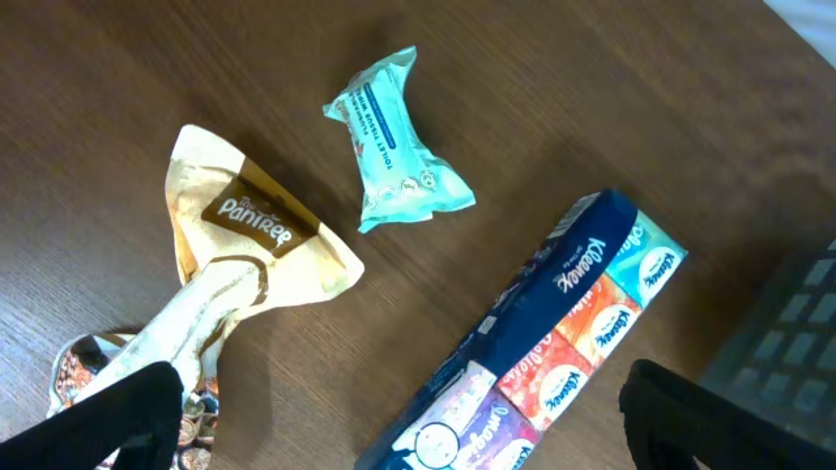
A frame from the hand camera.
### To crop the multicolour tissue pack @ [512, 376] out of the photo while keeping the teal packet @ [413, 184], which edge should you trim from: top or bottom?
bottom

### If the snack pouch @ [265, 260] is to end up where the multicolour tissue pack @ [512, 376] is now, must it go right or left in the camera view?
right

### If the image is covered over from the top downward, is the multicolour tissue pack @ [512, 376] hidden before the snack pouch @ [265, 260]?
no

### Cropping away the half of the image with the snack pouch @ [265, 260], which half would be kept, left or right?
right

